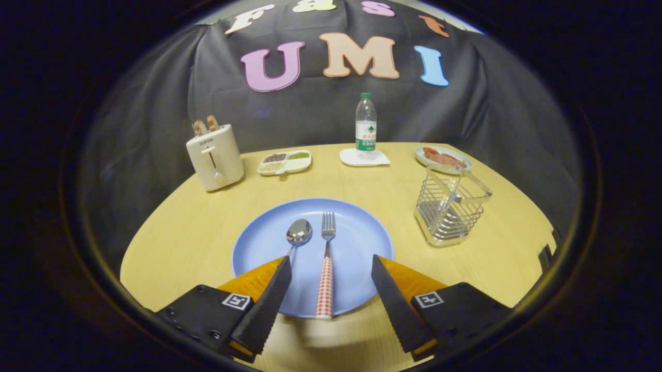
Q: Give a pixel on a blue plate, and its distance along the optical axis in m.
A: column 357, row 243, 0.223 meters
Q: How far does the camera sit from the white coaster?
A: approximately 0.499 meters
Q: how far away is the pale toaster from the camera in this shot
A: approximately 0.330 meters
